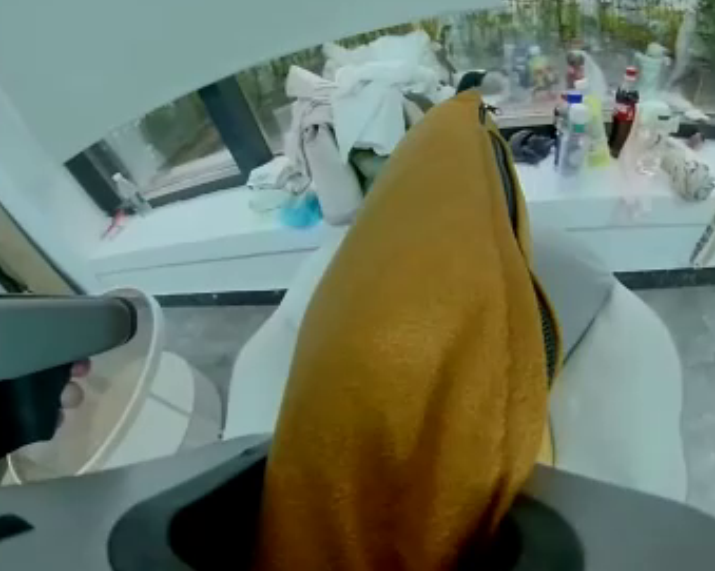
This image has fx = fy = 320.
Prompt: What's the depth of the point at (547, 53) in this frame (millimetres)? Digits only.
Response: 831

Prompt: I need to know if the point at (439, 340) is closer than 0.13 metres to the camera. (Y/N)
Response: Y

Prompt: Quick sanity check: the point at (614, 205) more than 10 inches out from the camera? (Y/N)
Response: Y

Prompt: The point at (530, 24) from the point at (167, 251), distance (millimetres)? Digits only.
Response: 1503

